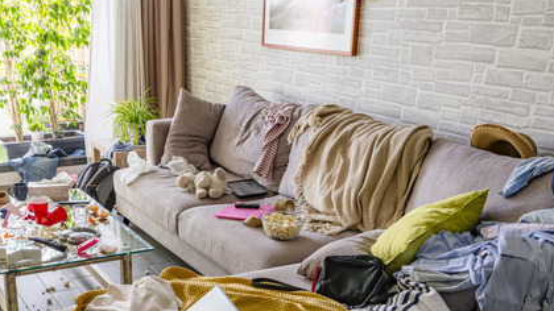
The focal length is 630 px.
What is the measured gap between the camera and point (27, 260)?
258cm

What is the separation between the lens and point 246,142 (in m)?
3.96

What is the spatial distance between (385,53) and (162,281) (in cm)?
192

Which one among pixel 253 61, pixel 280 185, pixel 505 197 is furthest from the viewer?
pixel 253 61

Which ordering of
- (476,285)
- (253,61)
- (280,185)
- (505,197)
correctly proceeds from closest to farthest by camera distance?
(476,285)
(505,197)
(280,185)
(253,61)

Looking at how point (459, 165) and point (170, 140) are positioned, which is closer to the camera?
point (459, 165)

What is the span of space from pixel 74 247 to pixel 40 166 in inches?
61.1

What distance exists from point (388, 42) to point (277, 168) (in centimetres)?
93

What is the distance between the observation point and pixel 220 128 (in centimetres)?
419

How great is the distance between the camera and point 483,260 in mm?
2135

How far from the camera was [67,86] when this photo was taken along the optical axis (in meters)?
5.16

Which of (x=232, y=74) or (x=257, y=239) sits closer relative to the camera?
(x=257, y=239)

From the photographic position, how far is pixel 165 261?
367 cm

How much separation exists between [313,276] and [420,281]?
0.45 meters

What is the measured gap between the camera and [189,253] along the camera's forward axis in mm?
3361

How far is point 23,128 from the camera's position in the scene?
5196 millimetres

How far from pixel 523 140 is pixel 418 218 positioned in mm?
624

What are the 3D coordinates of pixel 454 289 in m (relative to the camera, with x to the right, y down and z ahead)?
(0.57, 0.44, 2.14)

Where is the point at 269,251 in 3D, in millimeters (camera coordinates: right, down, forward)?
(-35, 426, 2815)

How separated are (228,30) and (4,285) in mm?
2634

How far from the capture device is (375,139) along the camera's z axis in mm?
3163

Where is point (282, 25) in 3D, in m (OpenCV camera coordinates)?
(0.03, -0.84, 4.19)

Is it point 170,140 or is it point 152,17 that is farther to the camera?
point 152,17
